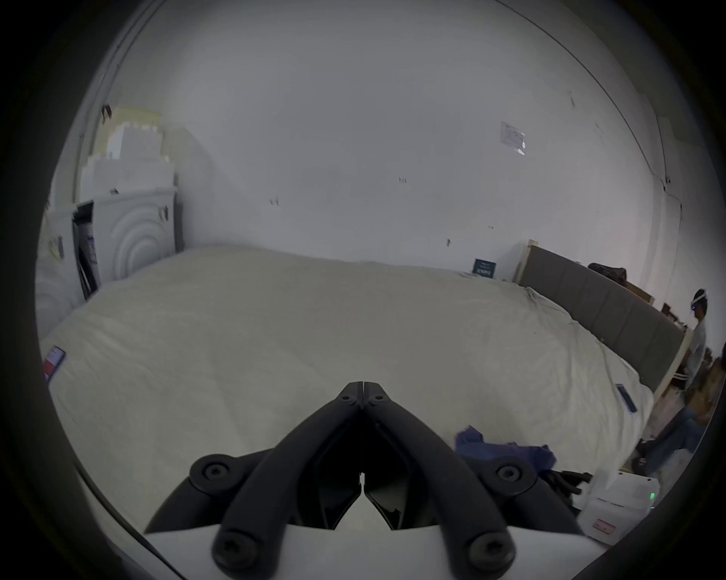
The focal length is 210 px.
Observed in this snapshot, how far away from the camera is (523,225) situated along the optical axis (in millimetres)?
1135

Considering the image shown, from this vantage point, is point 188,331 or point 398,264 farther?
point 398,264

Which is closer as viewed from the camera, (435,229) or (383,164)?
(383,164)

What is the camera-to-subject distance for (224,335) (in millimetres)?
384

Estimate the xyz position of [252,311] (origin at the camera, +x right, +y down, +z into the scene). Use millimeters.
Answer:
(-277, 51, 488)

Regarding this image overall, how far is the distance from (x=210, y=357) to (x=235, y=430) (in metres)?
0.163

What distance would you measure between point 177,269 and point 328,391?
2.424 feet

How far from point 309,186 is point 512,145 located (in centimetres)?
125.4

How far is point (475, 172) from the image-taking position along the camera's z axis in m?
0.992

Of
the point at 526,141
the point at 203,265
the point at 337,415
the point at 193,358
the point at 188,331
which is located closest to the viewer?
the point at 337,415

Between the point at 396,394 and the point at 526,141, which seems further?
the point at 526,141

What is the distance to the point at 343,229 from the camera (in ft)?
3.538

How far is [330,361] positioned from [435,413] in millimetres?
214

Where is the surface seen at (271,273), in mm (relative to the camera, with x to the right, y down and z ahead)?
(-336, -61, 732)

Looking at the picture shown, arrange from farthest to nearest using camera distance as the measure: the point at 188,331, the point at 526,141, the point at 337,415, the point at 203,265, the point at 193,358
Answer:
the point at 526,141 > the point at 203,265 > the point at 188,331 > the point at 193,358 > the point at 337,415

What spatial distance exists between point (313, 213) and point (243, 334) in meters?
0.798

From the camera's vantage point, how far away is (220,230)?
100.6 centimetres

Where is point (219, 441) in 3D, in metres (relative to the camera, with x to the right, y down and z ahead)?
(-0.191, 0.202, 0.195)

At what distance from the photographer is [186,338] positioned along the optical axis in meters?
0.338

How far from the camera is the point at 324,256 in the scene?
112.7 centimetres

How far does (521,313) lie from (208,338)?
3.483ft

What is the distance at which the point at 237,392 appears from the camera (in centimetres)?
27.6

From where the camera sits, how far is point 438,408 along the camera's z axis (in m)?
0.325
